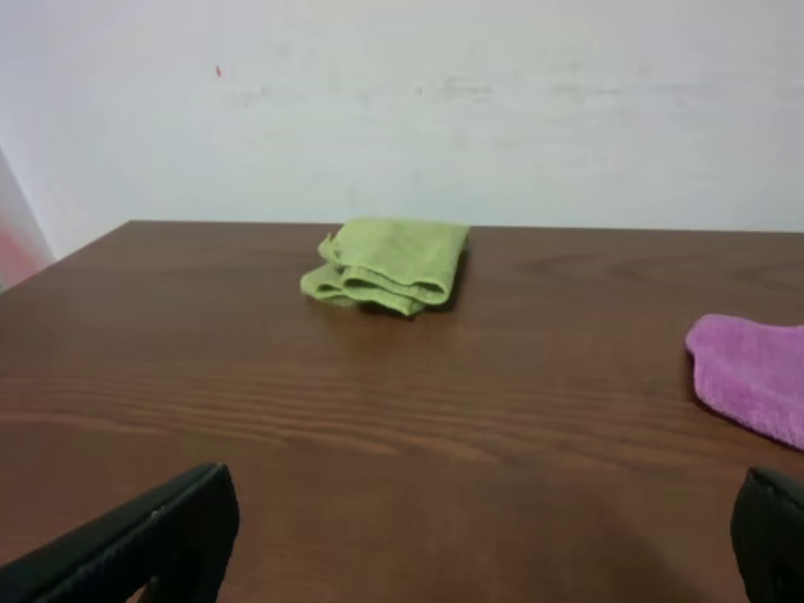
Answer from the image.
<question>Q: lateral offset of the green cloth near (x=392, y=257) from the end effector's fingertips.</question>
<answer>77 mm left</answer>
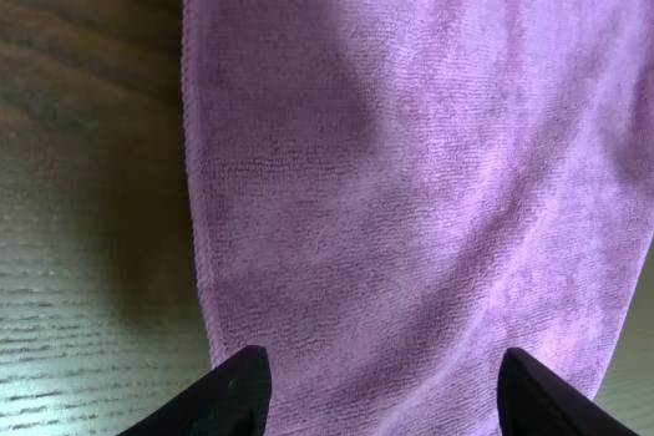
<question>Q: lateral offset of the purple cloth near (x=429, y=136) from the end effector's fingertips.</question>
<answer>23 mm right</answer>
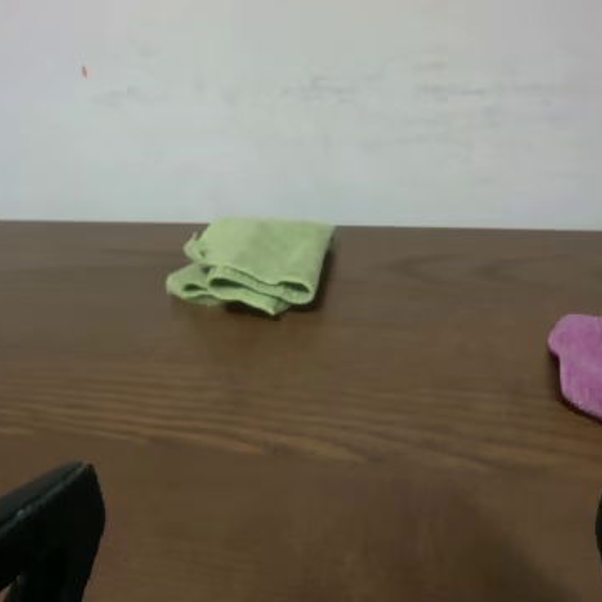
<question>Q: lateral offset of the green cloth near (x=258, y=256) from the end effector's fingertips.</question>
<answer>77 mm left</answer>
